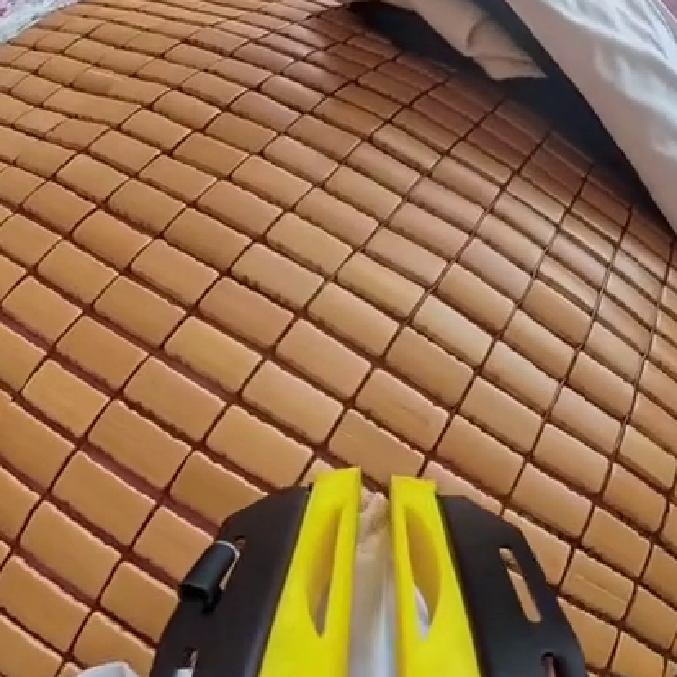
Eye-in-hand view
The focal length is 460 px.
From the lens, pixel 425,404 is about 18.8 centimetres away.
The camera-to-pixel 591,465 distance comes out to 18.7 centimetres.
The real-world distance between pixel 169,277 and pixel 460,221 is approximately 14.8 centimetres.
